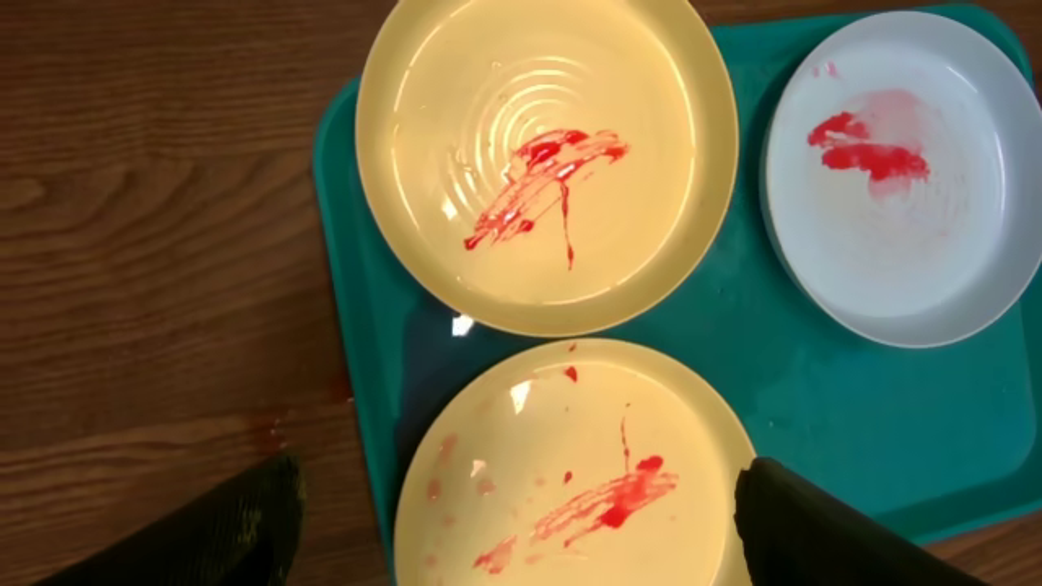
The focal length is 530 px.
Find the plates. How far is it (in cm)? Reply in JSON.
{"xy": [458, 98], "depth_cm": 25.3}
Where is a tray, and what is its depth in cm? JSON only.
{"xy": [847, 409], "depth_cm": 30.7}
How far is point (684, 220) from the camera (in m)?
0.277
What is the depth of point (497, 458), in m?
0.266
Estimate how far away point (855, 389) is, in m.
0.308
